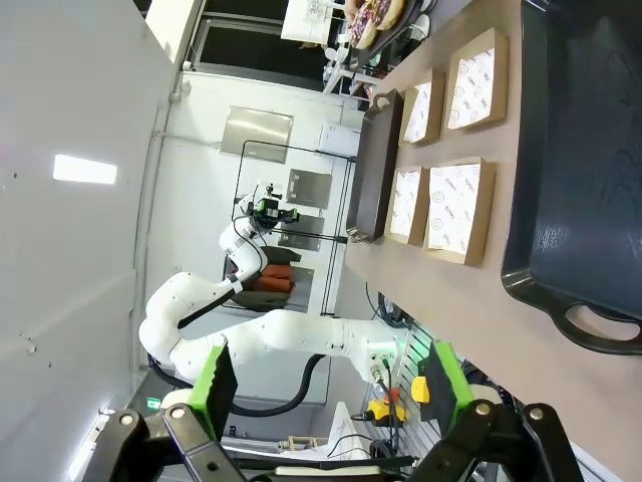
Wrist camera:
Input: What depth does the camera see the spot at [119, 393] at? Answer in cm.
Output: 328.1 cm
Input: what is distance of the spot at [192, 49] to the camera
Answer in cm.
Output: 416.4 cm
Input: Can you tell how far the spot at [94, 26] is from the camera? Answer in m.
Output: 1.864 m
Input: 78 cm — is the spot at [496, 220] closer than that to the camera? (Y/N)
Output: Y
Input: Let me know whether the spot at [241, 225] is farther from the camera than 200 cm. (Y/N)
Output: N
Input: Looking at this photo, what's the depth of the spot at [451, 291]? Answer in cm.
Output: 52.5 cm
